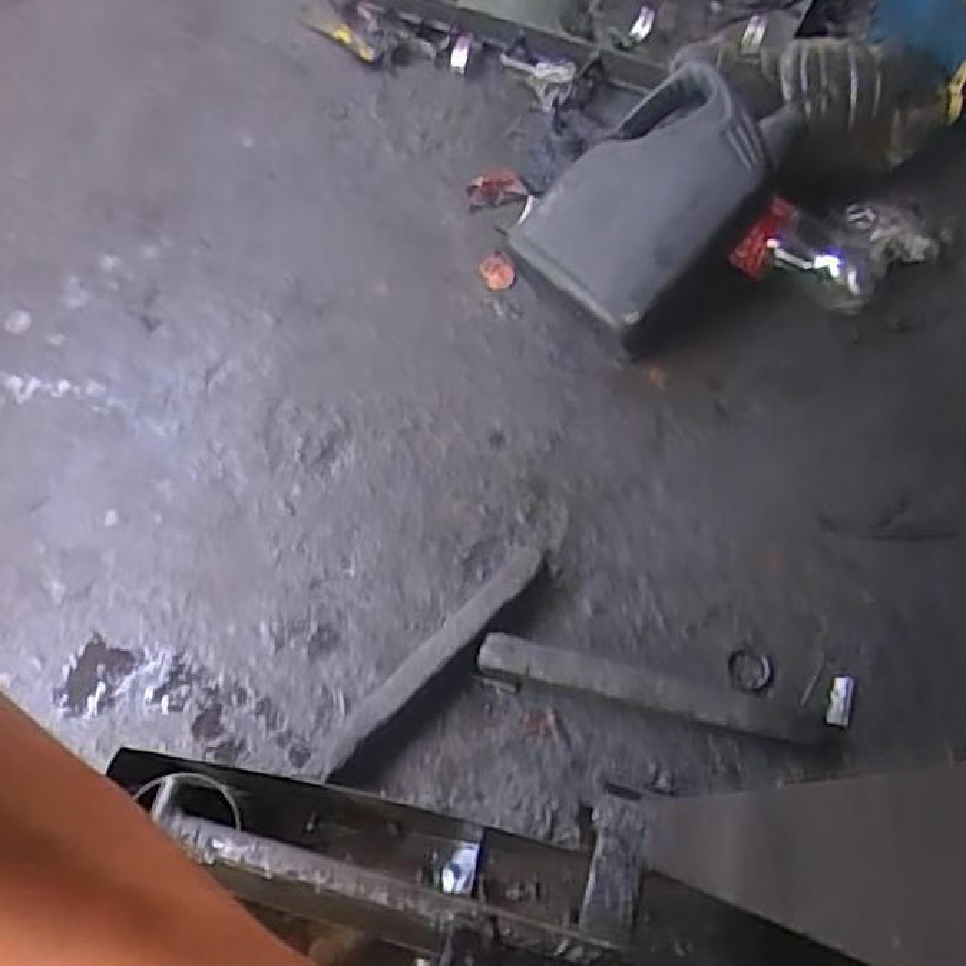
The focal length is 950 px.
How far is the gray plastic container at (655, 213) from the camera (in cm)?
113.4
